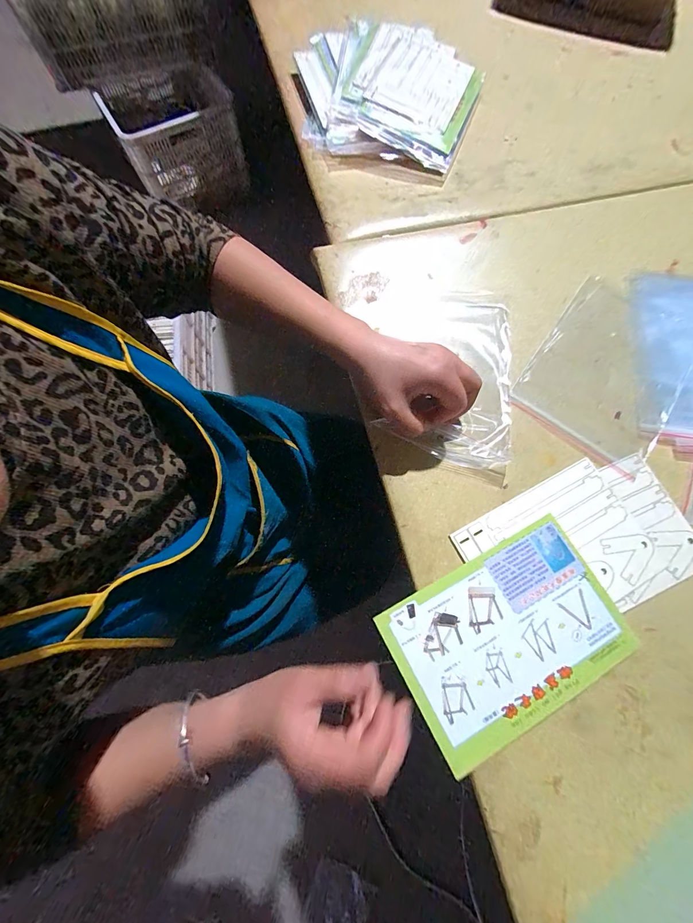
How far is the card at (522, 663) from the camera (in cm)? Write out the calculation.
Edge pixels: (417, 707), (607, 593)
Real size ≈ 20.7 cm
Size in pixels = √((607 − 417)² + (707 − 593)²) = 222 px
Focal length ≈ 340 px
Distance from the camera = focal length × real size / size in pixels = 340 × 20.7 / 222 = 31.7 cm
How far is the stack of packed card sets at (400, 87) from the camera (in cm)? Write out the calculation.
Edge pixels: (297, 77), (483, 77)
Real size ≈ 29.0 cm
Size in pixels = 483 − 297 = 186 px
Distance from the camera = focal length × real size / size in pixels = 340 × 29.0 / 186 = 53.0 cm
